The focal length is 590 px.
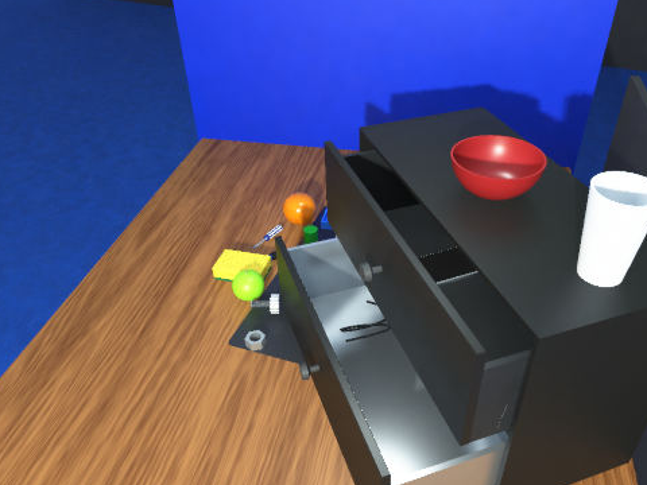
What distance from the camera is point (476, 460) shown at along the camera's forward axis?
706 mm

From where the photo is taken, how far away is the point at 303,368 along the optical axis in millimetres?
878

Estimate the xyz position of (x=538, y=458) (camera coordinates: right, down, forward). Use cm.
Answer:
(27.5, 27.6, 73.1)

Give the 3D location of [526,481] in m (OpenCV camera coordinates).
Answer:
(0.269, 0.317, 0.758)

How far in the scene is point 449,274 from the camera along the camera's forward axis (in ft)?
2.981

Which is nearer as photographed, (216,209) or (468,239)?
(468,239)

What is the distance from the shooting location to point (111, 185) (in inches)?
107.82

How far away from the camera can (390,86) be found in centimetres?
151.3

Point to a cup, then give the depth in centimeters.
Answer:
(616, 225), 58.5 centimeters

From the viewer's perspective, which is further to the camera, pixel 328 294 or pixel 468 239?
pixel 328 294

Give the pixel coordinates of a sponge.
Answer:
[237, 264]

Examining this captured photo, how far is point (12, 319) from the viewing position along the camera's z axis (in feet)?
6.668

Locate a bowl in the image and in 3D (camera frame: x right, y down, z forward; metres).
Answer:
(499,165), at (0.252, -0.111, 0.836)

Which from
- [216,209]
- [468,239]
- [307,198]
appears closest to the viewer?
[468,239]

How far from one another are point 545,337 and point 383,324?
50.0 cm

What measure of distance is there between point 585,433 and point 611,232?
0.294 meters

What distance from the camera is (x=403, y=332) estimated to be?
0.780 meters

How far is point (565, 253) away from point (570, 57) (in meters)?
0.865

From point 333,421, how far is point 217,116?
1.064 meters

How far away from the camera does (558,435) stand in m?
0.713
